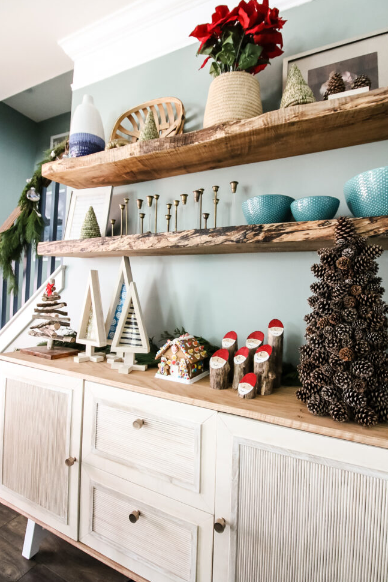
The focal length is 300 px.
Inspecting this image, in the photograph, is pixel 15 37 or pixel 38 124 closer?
pixel 15 37

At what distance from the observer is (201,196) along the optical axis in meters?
1.29

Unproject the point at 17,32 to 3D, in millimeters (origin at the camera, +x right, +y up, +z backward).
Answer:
(-965, 1415, -1659)

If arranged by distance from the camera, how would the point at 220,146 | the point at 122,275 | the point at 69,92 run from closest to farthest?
the point at 220,146 < the point at 122,275 < the point at 69,92

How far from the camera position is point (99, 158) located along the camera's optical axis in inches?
51.0

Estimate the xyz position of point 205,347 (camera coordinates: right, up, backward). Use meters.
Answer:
(0.05, -0.22, -1.17)

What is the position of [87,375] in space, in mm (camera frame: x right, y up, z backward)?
(-373, -298, -1062)

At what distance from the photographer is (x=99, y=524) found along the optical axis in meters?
1.02

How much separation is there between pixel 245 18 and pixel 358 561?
5.01ft

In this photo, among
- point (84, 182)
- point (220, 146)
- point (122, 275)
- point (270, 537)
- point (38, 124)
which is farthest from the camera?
point (38, 124)

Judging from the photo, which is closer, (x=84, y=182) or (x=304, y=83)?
(x=304, y=83)

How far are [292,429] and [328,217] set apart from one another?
629 mm

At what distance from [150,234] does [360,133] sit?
31.3 inches

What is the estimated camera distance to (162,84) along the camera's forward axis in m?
1.48

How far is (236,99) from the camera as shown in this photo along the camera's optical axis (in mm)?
1031

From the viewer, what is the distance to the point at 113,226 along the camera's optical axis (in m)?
1.42

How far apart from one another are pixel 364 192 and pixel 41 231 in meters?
1.96

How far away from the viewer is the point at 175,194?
141 centimetres

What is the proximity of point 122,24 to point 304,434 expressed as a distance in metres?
2.01

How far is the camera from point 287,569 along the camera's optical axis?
2.39ft

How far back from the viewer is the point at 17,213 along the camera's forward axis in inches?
84.0

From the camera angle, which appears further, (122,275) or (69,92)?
(69,92)

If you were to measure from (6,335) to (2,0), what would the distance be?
5.78 feet
